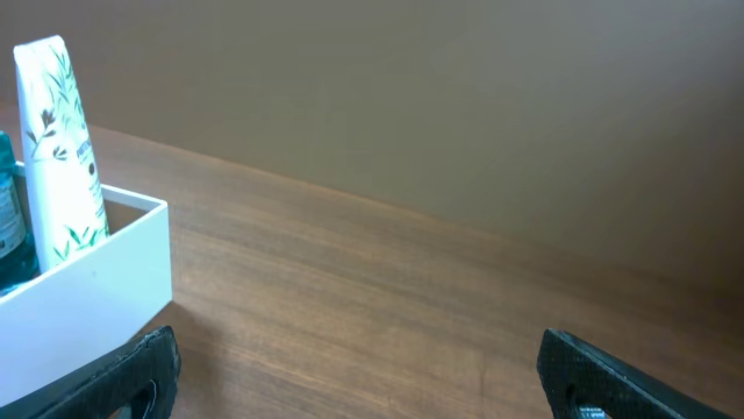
Operator: Would you say the box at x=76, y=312 is less than 500 mm from the gripper's fingertips? (yes/no)
Robot: Yes.
Operator: The blue mouthwash bottle is to the right of the end effector, true? (yes/no)
Robot: No.
Operator: With respect to the gripper, is the white tube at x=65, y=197 located on the left or on the right?
Robot: Left.
Operator: Compute the distance along the gripper's forward axis from the finger tips to the blue mouthwash bottle.
Robot: Around 192 mm.
